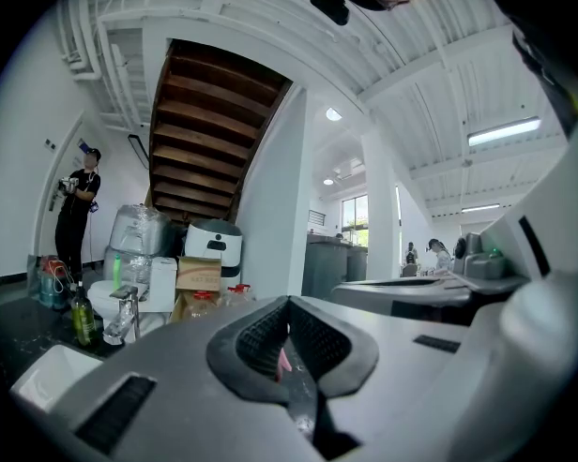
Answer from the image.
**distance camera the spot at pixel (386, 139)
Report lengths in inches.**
roughly 51.1 in

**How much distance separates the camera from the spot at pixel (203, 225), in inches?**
roughly 44.3 in

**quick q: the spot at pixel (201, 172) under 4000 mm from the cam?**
yes

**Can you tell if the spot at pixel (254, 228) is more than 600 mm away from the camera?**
yes

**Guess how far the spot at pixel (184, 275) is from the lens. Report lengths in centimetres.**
roughly 81.7 cm

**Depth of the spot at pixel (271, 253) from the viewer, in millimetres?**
roughly 963 mm

